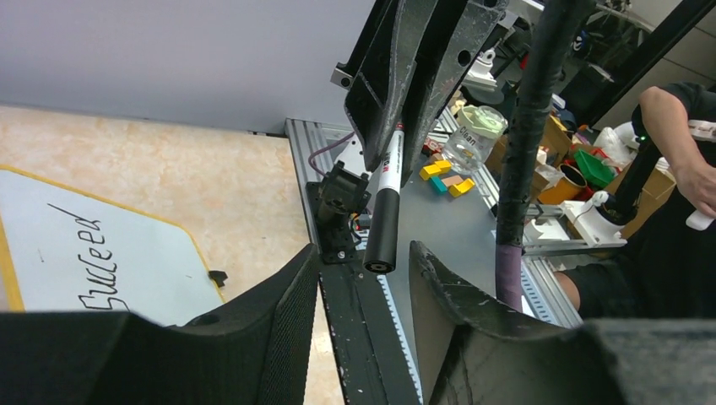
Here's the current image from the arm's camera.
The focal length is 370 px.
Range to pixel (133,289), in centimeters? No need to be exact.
It's roughly 38 centimeters from the lens.
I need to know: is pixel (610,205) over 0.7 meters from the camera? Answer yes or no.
Yes.
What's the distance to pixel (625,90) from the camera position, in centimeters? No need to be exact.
Roughly 378 centimeters.
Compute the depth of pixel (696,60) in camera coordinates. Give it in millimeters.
The camera is 3609 millimeters from pixel (696,60).
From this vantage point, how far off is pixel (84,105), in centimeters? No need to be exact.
About 74 centimeters.
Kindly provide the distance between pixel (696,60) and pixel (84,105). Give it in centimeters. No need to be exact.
roughly 499 centimeters
